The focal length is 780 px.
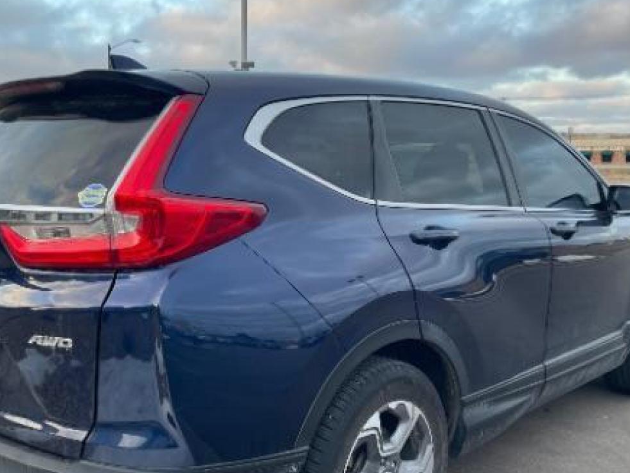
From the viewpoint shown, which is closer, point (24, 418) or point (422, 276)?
point (24, 418)

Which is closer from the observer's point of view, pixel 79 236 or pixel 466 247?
pixel 79 236

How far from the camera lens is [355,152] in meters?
2.87

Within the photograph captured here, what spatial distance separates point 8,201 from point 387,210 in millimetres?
1292

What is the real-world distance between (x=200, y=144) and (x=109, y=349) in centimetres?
67

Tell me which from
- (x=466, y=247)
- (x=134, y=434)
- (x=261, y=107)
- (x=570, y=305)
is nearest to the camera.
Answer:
(x=134, y=434)

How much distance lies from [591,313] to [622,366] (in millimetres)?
957

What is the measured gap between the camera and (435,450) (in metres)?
2.94

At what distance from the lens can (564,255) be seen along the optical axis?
3803 mm

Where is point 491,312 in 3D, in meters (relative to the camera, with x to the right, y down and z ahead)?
(0.73, 0.31, 3.22)

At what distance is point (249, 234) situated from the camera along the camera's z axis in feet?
7.65

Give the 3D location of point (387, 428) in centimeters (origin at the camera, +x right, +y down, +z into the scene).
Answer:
(26, 69, 279)

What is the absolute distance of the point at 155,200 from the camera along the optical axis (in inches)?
86.0

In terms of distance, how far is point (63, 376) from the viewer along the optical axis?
2.20 meters

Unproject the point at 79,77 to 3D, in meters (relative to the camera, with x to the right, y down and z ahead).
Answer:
(-0.76, -0.51, 2.50)

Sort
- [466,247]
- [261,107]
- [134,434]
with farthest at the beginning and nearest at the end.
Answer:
1. [466,247]
2. [261,107]
3. [134,434]

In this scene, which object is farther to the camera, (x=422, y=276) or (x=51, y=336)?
(x=422, y=276)

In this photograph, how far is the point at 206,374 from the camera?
7.14 ft

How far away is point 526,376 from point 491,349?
1.32 feet

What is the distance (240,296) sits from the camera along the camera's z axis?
224 centimetres

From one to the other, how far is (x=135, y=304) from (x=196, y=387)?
11.5 inches

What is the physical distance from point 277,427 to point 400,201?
103 cm

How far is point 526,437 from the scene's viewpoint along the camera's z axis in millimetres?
4322
